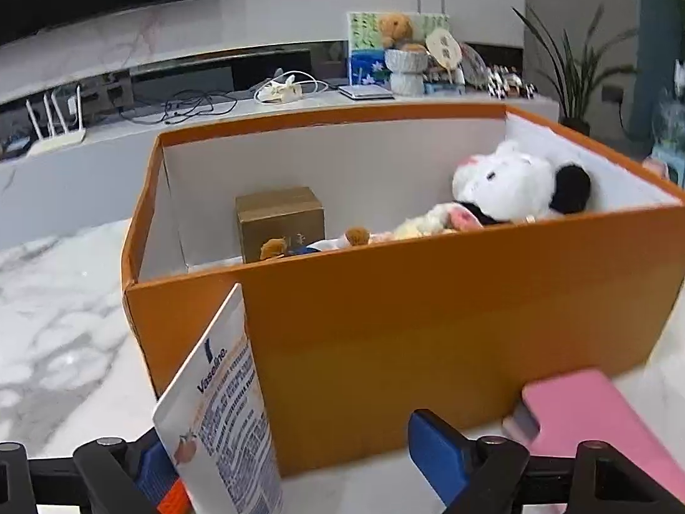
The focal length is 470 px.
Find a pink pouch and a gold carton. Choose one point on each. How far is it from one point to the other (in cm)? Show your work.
Pink pouch: pixel (607, 428), depth ≈ 18.9 cm
Gold carton: pixel (281, 219), depth ≈ 30.8 cm
Difference across the image ≈ 20.3 cm
Depth difference = 30.8 − 18.9 = 11.9 cm
Distance = √(difference across the image² + depth difference²) = √(20.3² + 11.9²) = 23.5 cm
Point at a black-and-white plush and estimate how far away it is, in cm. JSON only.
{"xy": [513, 185], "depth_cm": 26.9}
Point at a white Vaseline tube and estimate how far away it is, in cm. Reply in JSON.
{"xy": [226, 428], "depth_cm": 13.3}
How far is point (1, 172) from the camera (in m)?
1.191
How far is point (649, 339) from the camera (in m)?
0.229
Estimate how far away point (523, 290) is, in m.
0.176
